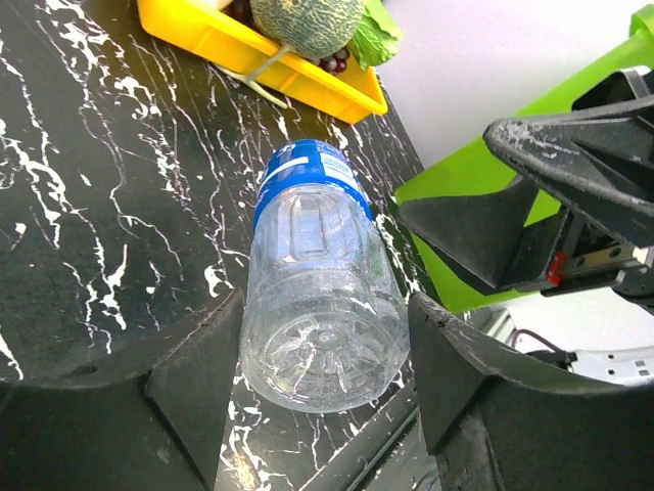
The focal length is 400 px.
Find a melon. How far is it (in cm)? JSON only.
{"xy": [312, 28], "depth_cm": 39.4}
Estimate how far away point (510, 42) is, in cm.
74.7
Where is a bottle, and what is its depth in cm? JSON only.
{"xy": [325, 332], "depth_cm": 13.1}
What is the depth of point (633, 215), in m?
0.148
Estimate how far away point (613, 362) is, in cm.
45.6
